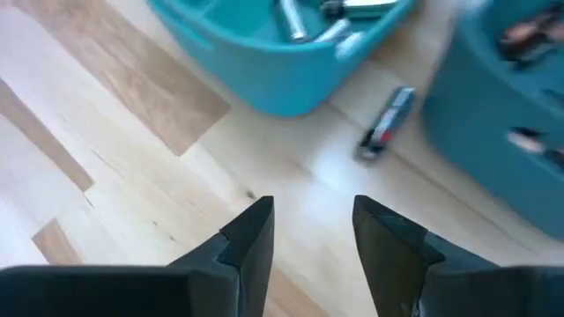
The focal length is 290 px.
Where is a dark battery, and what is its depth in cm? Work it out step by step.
Pixel: (379, 136)
Endpoints: (377, 117), (396, 130)
Size in pixels = sqrt((396 - 377)^2 + (130 - 117)^2) = 23 px
Actual size ≈ 1.4 cm
Distance from the camera = focal length * actual size / size in pixels = 290 * 1.4 / 23 = 17.7 cm
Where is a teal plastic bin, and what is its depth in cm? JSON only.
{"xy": [283, 75], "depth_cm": 11.6}
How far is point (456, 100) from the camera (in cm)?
13.1
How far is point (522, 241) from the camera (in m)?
0.15
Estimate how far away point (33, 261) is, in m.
0.15
